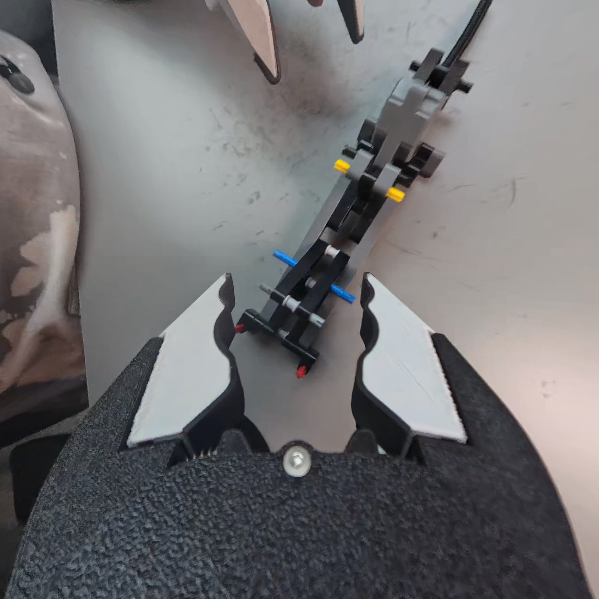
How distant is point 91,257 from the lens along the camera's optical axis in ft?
0.656

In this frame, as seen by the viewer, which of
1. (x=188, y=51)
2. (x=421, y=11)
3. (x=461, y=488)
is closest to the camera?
(x=461, y=488)

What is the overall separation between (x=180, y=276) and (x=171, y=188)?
69mm

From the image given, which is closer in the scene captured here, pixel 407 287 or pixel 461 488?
pixel 461 488

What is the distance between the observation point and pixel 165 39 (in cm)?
19.9

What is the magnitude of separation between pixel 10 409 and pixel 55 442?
0.075m

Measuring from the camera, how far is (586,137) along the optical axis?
15.5cm

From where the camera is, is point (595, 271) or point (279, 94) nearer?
point (595, 271)

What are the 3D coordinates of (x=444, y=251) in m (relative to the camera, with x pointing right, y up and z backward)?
(0.095, 0.031, -0.165)

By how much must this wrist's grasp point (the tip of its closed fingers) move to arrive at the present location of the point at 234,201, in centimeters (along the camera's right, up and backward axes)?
(-4.8, 5.8, -3.3)

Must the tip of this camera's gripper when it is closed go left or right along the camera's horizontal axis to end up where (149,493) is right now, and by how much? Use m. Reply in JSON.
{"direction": "left", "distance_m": 0.028}

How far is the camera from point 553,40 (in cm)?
16.0

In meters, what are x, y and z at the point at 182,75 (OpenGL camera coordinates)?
(-0.091, 0.175, -0.196)

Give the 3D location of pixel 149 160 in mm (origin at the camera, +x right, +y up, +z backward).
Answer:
(-117, 108, -197)

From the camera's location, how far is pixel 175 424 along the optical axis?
6.2 cm

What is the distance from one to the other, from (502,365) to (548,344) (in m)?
0.029

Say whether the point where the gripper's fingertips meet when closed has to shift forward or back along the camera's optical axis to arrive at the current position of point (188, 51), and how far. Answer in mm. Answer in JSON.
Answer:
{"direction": "forward", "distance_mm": 43}

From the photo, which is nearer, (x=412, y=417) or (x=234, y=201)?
(x=412, y=417)

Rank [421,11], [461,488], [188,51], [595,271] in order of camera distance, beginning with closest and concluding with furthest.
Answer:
1. [461,488]
2. [595,271]
3. [421,11]
4. [188,51]

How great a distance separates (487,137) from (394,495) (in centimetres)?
21.2

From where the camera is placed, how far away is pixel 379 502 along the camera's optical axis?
0.046 meters

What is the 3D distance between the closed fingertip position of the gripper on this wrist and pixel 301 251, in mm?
18

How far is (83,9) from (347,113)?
0.243 metres

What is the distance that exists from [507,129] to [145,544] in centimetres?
25.0

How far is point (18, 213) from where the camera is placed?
17.4cm

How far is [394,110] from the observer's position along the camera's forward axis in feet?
0.400

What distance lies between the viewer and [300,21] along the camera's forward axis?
184 mm
